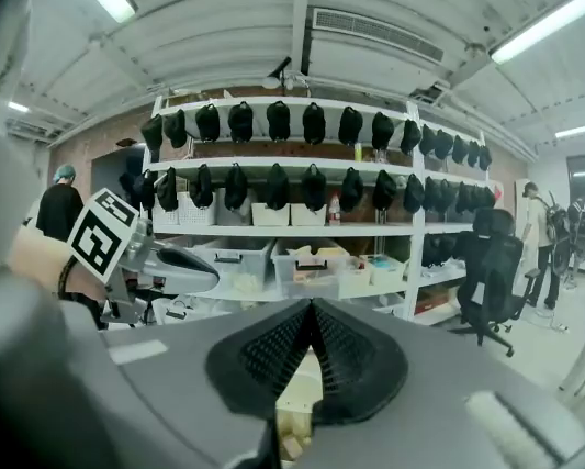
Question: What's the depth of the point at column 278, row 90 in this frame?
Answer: 142 cm

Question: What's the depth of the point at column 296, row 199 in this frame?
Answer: 154 cm

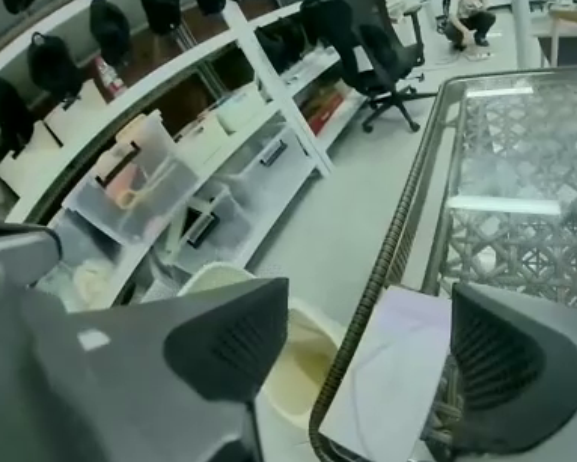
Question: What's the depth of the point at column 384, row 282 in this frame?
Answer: 21 cm

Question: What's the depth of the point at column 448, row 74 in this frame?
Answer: 130 cm

